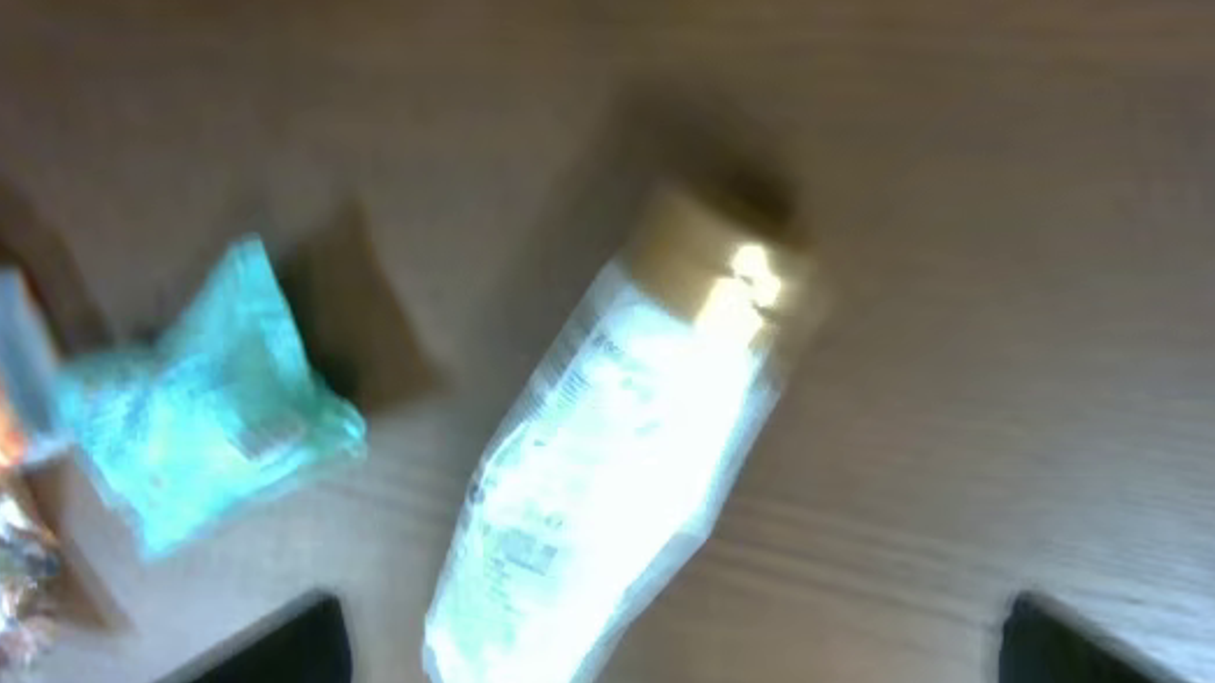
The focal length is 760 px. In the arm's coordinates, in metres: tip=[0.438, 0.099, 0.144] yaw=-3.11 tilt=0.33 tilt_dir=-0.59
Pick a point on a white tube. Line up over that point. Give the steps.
White tube: pixel (626, 479)
Spot straight below the gripper: (794, 365)
Offset right in the image ≈ -0.041 m
Offset up in the image ≈ -0.026 m
Image right, in the arm's axes = (cos(yaw), sin(yaw)) = (cos(-3.11), sin(-3.11)) = (-1.000, -0.032)
Image up, in the arm's axes = (-sin(yaw), cos(yaw)) = (0.032, -1.000)
Move = offset right × image right + offset up × image up = -0.041 × (-1.000, -0.032) + (-0.026) × (0.032, -1.000) = (0.040, 0.027) m
New position = tip + move = (0.438, 0.099) + (0.040, 0.027) = (0.478, 0.126) m
Distance to move = √(0.040² + 0.027²) = 0.048 m
Already lined up (within 0.02 m)? 0.048 ≥ 0.02, so no
